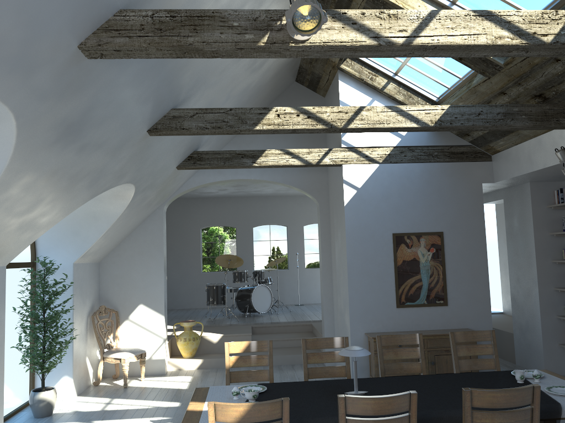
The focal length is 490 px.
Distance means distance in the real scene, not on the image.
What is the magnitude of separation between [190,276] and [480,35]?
1097 cm

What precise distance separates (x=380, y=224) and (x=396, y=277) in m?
0.78

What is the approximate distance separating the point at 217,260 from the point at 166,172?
14.0ft

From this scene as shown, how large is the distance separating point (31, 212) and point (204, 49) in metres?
2.37

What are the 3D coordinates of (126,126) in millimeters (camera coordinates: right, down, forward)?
(-1398, -764, 4388)

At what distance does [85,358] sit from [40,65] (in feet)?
17.7

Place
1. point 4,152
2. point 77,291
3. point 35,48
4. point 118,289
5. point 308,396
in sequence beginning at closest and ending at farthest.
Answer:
point 35,48
point 4,152
point 308,396
point 77,291
point 118,289

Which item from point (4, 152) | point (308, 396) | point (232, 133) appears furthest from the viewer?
point (232, 133)

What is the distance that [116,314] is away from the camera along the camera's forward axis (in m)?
7.73

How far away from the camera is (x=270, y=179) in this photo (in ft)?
26.8

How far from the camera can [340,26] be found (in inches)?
119

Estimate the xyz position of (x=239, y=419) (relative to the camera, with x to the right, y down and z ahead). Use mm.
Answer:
(-243, 1171, 2745)

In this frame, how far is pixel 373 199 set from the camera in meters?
6.96

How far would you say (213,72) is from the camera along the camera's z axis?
500cm

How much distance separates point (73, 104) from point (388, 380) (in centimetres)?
327

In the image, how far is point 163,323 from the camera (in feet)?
25.7

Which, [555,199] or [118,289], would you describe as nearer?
[555,199]

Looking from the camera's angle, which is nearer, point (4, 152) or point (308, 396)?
point (4, 152)

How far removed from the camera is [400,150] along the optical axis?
708 cm

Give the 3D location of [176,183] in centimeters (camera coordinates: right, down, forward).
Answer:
(-165, -44, 764)

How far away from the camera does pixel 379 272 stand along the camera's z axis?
6871 mm

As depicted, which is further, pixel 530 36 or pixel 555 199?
pixel 555 199

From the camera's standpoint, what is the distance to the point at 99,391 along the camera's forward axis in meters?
6.90
